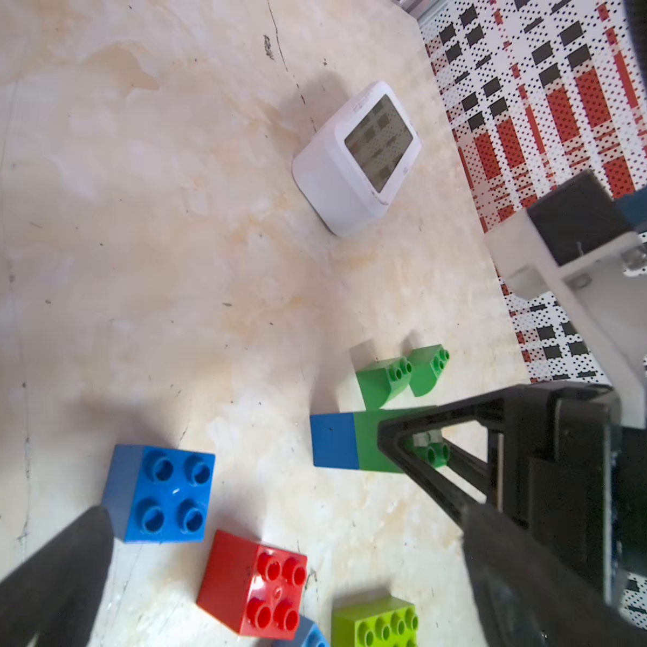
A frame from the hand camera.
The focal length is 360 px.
Is the tool tip left of the green brick at <380, 623>? (yes/no)
yes
With depth held fixed, what translation aligns the gripper with the blue square brick at <308, 627>? [centimeters]
1.2 centimetres to the right, then 13.8 centimetres down
Please report the up or down distance, in the wrist camera image, between the gripper's pointing line and the green brick at <380, 623>. [centimeters]
17.0 centimetres down
Along the approach axis only, how far from the fingertips to the green brick at <380, 623>? [centimeters]
5.9 centimetres
